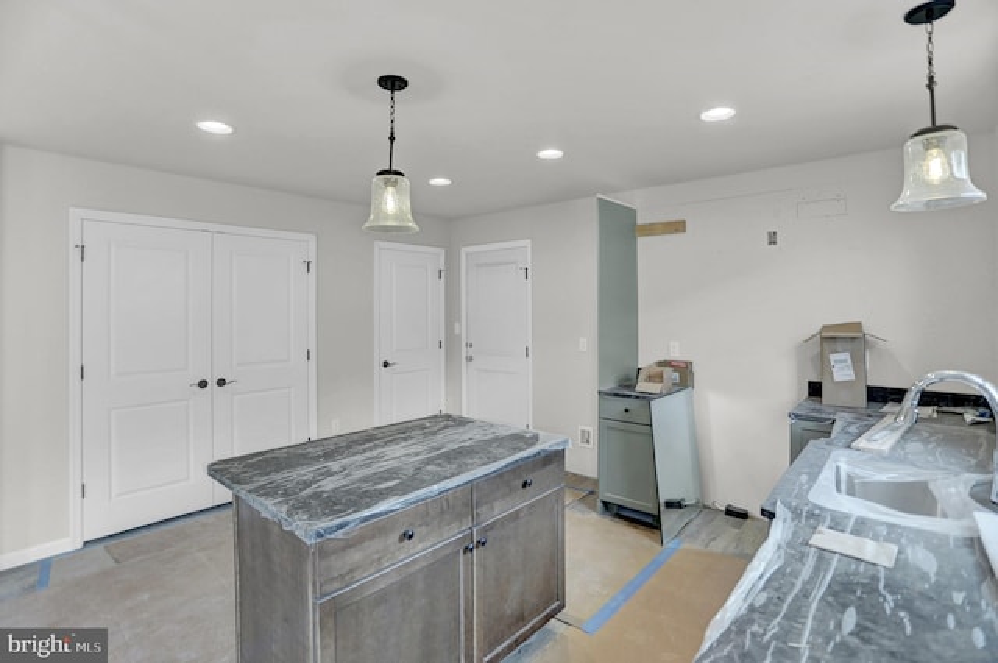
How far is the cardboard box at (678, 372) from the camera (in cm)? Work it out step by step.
Opposite edges: (654, 363), (692, 363)
Actual size: about 28.2 cm
Apparent size = 692 - 654 = 38 px
Focal length: about 510 px
Depth = focal length * actual size / apparent size = 510 * 28.2 / 38 = 378.5 cm
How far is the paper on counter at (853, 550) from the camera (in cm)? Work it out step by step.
Opposite edges: (811, 535), (896, 557)
Actual size: about 19.5 cm
Apparent size = sqrt((896 - 811)^2 + (557 - 535)^2) = 88 px
Depth = focal length * actual size / apparent size = 510 * 19.5 / 88 = 113.0 cm
